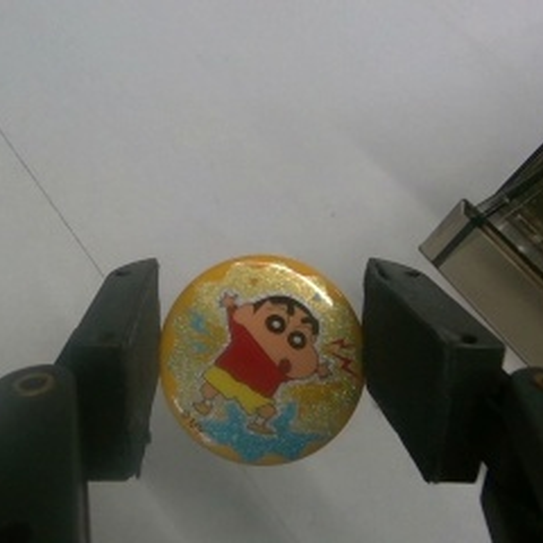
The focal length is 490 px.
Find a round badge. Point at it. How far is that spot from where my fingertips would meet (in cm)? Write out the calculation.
Where the fingertips would meet: pixel (257, 299), depth ≈ 11.2 cm
Round badge: pixel (261, 349), depth ≈ 8.3 cm
Forward = object depth - fingertip depth = 8.3 - 11.2 = -2.9 cm
Right of the fingertips ≈ -0.2 cm
Down from the fingertips ≈ 0.7 cm
Total distance = √(forward² + right² + down²) = √((-2.9)² + (-0.2)² + 0.7²) = 3.0 cm
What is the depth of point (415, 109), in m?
0.220
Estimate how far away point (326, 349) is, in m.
0.084
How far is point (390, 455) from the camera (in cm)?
15.6
